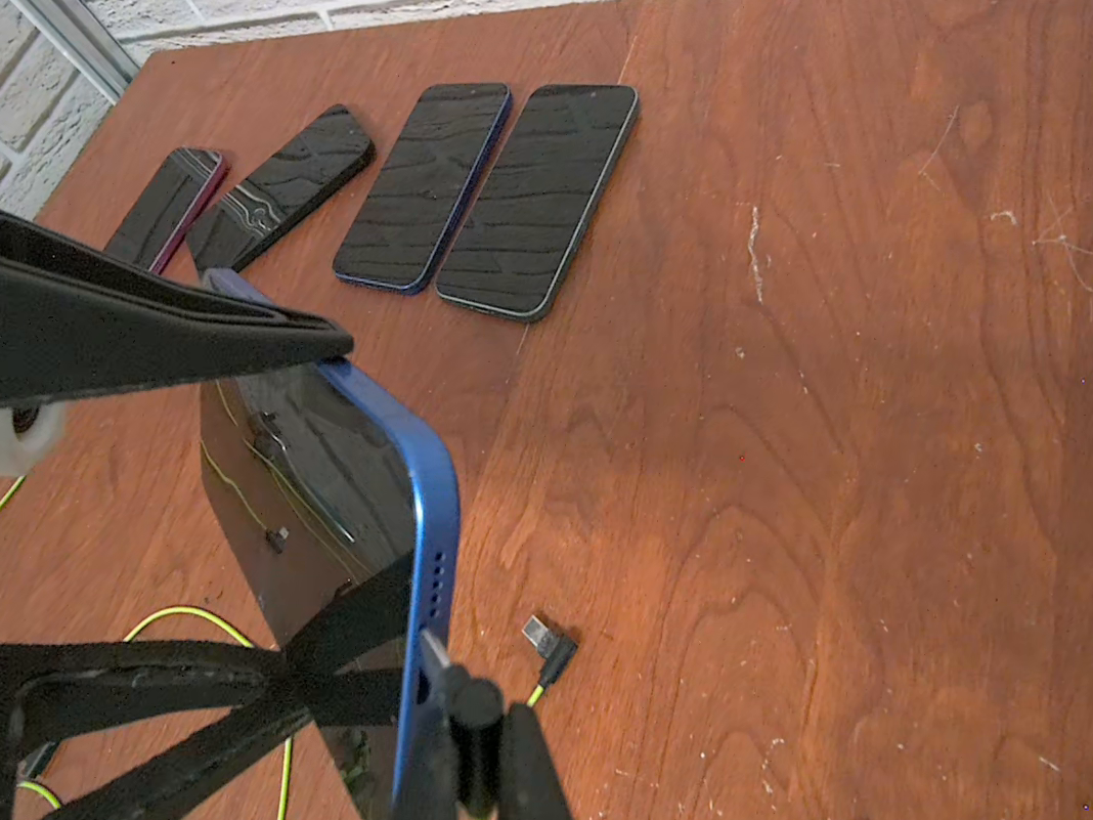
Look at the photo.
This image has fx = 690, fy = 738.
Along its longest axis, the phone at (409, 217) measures 0.147 m.
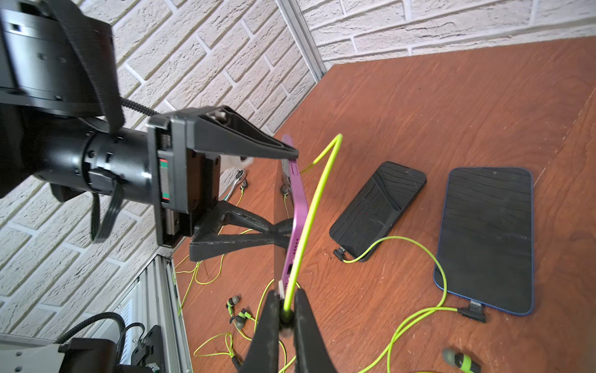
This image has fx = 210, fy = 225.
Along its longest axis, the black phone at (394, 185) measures 0.144 m.
